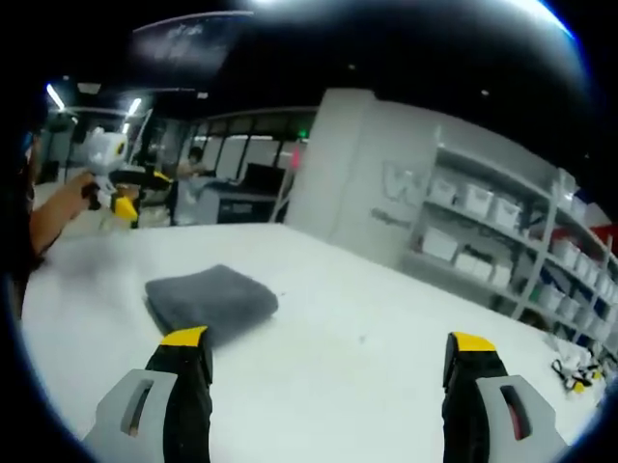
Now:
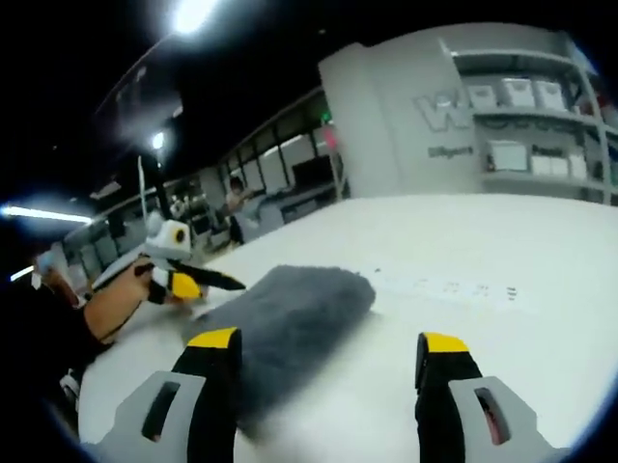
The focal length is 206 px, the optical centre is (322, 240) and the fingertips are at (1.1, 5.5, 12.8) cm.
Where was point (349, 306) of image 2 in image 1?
[258, 311]
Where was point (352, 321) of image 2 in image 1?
[255, 321]
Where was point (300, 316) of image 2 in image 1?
[225, 308]
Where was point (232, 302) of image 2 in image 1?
[177, 279]
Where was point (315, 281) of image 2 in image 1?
[246, 287]
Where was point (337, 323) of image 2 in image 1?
[246, 318]
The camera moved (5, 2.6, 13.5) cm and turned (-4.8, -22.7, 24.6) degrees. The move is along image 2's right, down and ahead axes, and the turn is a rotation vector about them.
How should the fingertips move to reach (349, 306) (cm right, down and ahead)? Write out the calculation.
Match in image 1: (258, 311)
Lens distortion: too large to triangulate
Depth ≈ 18.3 cm
Right of the camera ≈ 2.5 cm
Down from the camera ≈ 6.1 cm
From the fingertips = (right, down, depth) - fingertips = (2.5, 6.1, 18.3) - (1.1, 5.5, 12.8) = (1.4, 0.6, 5.5) cm
Between the fingers? no
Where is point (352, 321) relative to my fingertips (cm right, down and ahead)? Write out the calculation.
Match in image 1: (255, 321)
Lens distortion: too large to triangulate
Depth ≈ 18.4 cm
Right of the camera ≈ 2.9 cm
Down from the camera ≈ 7.8 cm
From the fingertips = (right, down, depth) - fingertips = (2.9, 7.8, 18.4) - (1.1, 5.5, 12.8) = (1.8, 2.3, 5.6) cm
Between the fingers? no
